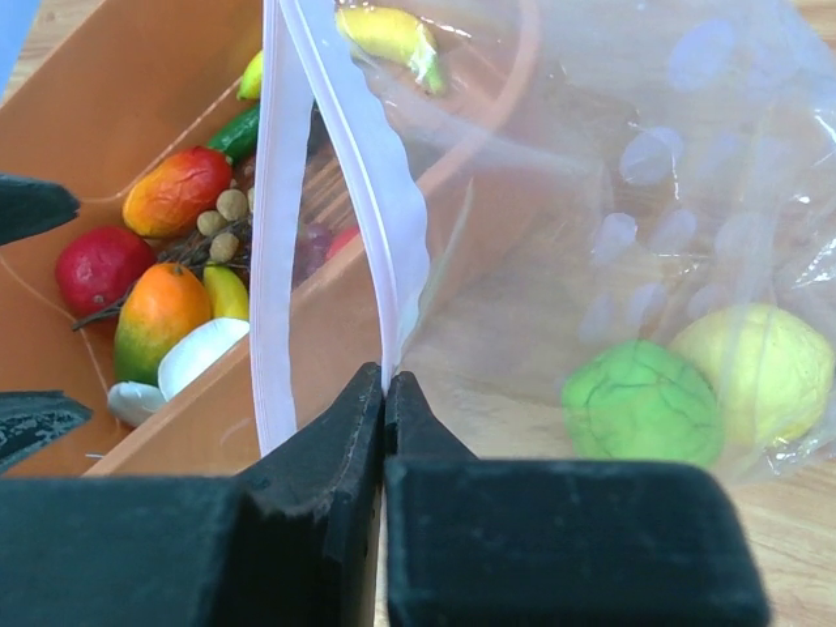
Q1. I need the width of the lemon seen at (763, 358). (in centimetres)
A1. Just about 5.6cm.

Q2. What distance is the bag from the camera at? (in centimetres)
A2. About 34.6cm.

